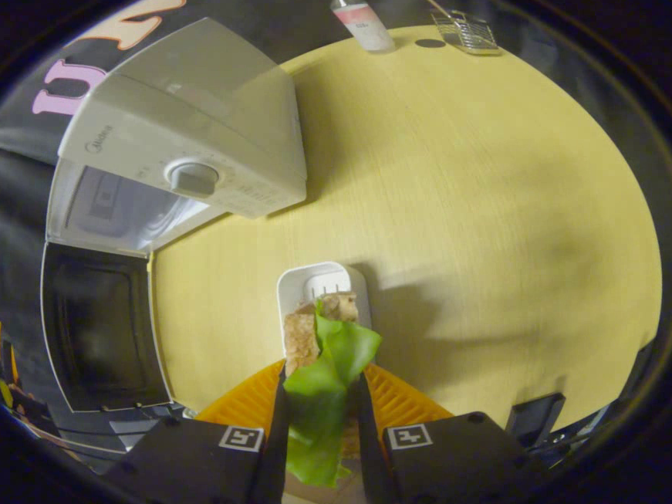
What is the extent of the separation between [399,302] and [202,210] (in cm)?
27.5

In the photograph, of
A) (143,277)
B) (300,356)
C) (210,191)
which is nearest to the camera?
(300,356)

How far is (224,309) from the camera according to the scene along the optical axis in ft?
1.031

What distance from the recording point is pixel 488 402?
158mm

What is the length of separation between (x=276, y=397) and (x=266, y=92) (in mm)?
326

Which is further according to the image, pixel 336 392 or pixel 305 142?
pixel 305 142

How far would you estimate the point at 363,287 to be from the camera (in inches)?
8.79

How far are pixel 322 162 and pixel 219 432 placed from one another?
0.298 m

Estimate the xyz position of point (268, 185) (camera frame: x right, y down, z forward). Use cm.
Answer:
(-6.2, -7.1, 21.6)

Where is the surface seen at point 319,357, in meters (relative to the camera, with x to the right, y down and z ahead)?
(-0.008, 0.058, 0.109)

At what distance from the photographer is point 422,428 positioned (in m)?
0.059

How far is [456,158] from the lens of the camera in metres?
0.214

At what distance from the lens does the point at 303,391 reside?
0.096m

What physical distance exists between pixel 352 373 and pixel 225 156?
0.182 metres

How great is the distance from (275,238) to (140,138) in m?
0.206

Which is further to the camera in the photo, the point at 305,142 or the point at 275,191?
the point at 305,142

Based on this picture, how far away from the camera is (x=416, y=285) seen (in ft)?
0.705

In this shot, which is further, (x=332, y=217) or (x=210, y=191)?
(x=332, y=217)

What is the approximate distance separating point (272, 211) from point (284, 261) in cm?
7.5

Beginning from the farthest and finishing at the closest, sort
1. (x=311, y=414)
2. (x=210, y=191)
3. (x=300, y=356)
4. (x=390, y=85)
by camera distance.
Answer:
1. (x=390, y=85)
2. (x=210, y=191)
3. (x=300, y=356)
4. (x=311, y=414)

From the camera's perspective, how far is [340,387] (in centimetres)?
9.8

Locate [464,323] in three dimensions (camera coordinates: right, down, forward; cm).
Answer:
(11.6, 7.1, 19.0)

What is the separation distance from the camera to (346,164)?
10.51 inches
